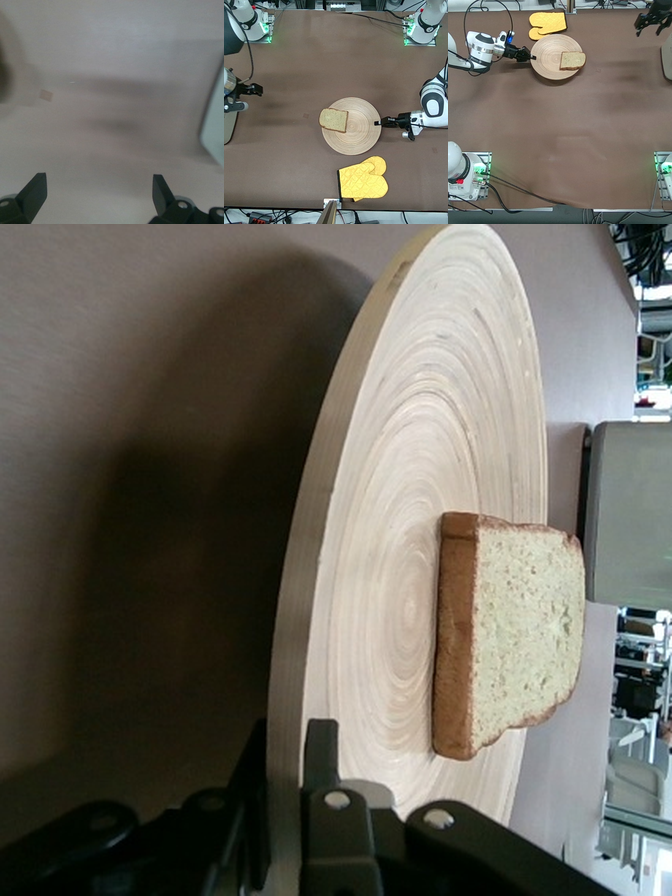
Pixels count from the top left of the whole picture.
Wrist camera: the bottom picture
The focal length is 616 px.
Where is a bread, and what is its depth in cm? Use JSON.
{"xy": [518, 628], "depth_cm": 31.9}
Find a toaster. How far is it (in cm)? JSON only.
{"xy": [663, 516], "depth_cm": 75.1}
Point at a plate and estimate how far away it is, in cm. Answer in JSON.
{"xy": [438, 438], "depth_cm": 27.0}
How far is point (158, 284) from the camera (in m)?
0.165
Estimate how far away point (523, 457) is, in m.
0.344
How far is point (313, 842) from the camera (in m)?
0.102
